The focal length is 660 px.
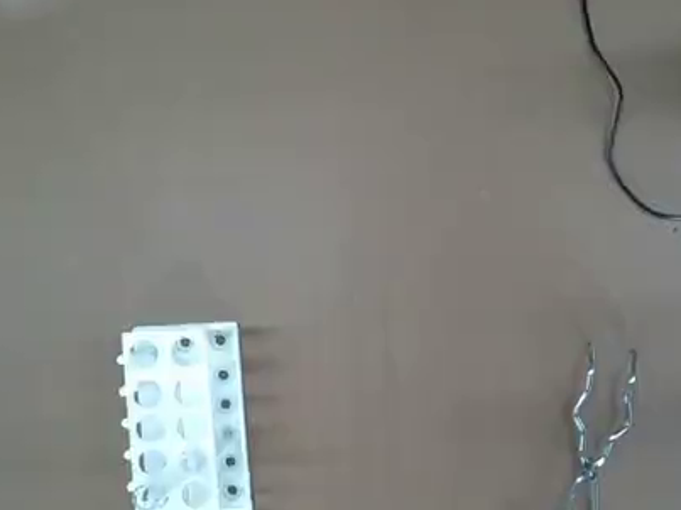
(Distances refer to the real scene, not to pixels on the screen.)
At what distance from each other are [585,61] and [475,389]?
31.2cm

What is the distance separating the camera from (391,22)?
615 millimetres

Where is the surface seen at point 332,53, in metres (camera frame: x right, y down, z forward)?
(-0.007, -0.183, 0.621)

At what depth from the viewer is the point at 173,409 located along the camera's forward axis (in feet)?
1.736

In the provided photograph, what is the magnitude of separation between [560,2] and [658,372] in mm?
346

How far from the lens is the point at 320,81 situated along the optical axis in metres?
0.622

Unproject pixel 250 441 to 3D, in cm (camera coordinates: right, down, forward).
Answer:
(-8.5, 17.8, 61.7)

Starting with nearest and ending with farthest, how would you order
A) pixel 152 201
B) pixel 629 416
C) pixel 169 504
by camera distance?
1. pixel 169 504
2. pixel 629 416
3. pixel 152 201

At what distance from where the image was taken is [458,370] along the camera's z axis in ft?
1.954

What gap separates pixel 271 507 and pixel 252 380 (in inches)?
4.86

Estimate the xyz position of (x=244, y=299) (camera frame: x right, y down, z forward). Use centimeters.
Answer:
(-9.0, 4.3, 62.3)

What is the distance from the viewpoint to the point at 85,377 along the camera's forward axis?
2.098 ft

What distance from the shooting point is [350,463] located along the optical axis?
60.4cm

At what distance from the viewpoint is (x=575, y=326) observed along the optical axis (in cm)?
58.4

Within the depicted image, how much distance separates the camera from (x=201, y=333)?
53.1cm

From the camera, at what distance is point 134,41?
64.5 centimetres

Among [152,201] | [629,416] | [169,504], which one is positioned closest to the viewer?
[169,504]

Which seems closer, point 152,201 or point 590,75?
point 590,75

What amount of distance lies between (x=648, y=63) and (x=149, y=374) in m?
0.508

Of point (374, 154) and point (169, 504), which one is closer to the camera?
point (169, 504)

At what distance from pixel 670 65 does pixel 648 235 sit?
0.153 metres

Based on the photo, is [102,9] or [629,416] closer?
[629,416]

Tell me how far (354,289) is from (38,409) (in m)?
0.331
